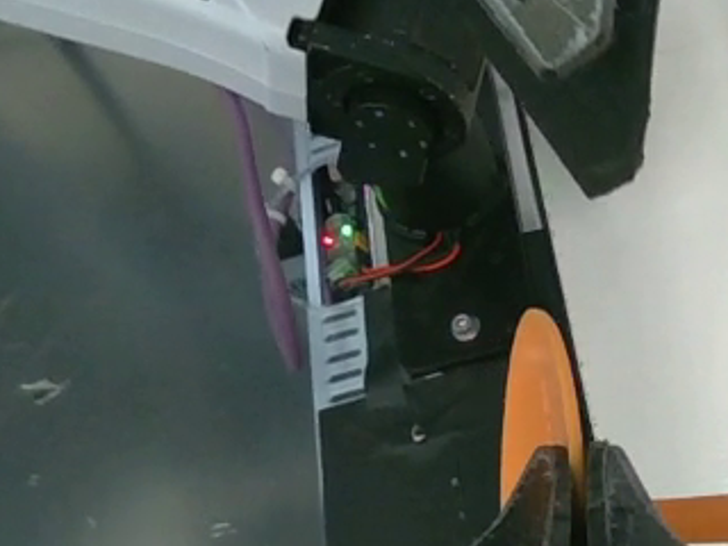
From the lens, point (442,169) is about 0.485 metres away.
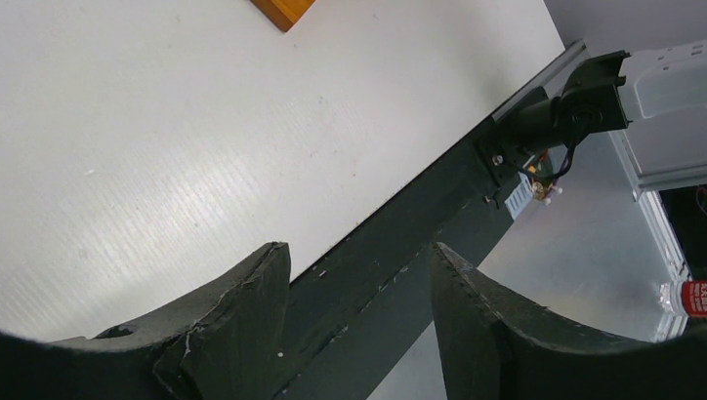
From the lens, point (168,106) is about 0.322 metres away.
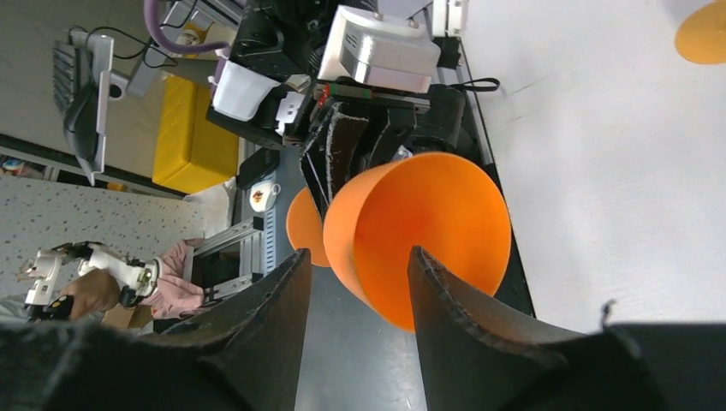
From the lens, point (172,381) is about 0.047 metres away.
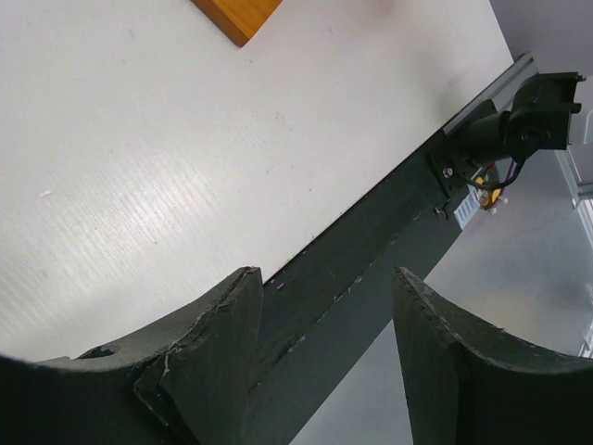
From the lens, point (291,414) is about 0.361 metres away.
